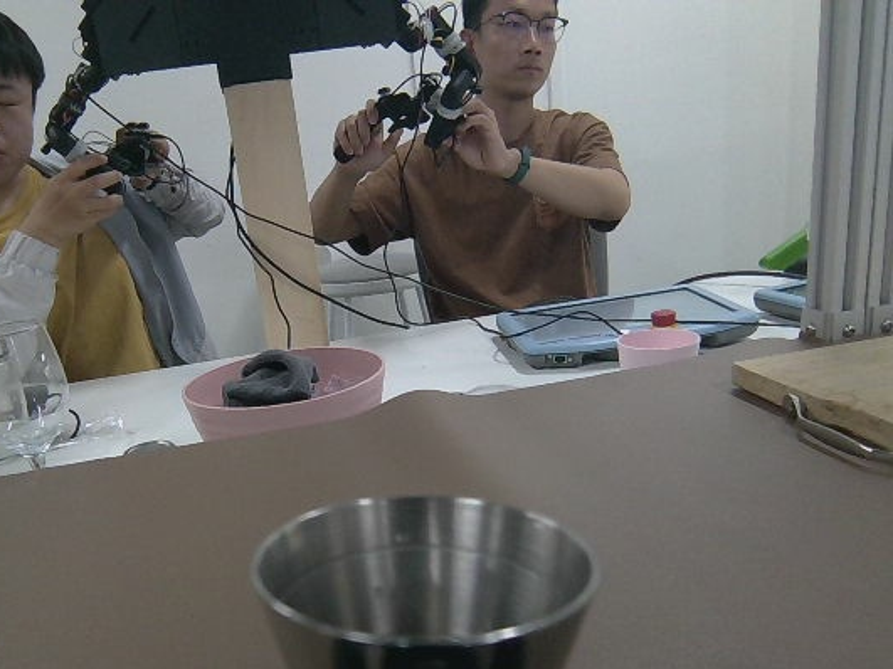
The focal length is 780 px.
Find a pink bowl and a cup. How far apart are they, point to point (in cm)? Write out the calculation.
Pink bowl: at (199, 394), depth ~ 76.2 cm
Cup: at (655, 345), depth ~ 77.8 cm
Difference in the image plane ~ 45.3 cm
Depth difference = 77.8 - 76.2 = 1.6 cm
Straight-line distance = sqrt(difference in the image plane**2 + depth difference**2) = sqrt(45.3**2 + 1.6**2) = 45.3 cm
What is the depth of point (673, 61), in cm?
245.7
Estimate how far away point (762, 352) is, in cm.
59.4
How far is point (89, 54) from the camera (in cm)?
105.0
